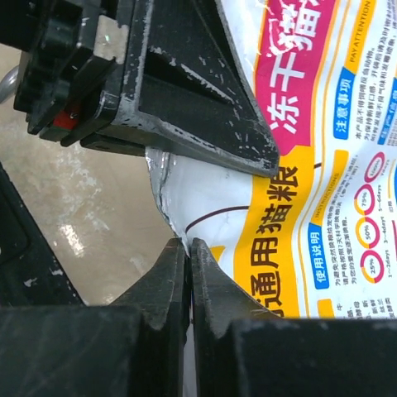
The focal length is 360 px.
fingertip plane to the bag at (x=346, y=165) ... 0.05 m.
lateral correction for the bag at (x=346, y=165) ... Right.
